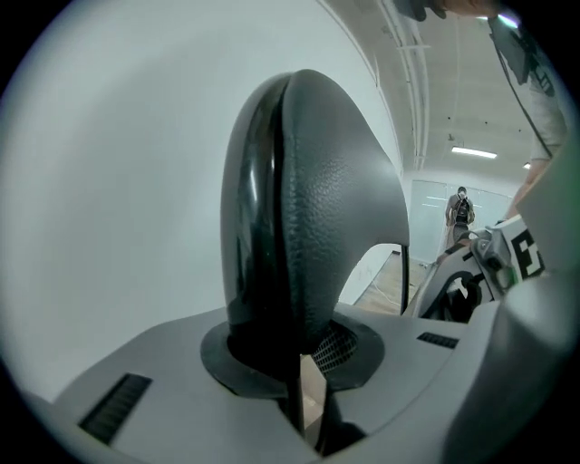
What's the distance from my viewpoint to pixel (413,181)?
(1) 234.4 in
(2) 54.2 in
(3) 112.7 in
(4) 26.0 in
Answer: (3) 112.7 in
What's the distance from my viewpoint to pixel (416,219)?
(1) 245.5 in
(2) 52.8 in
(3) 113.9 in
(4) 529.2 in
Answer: (3) 113.9 in
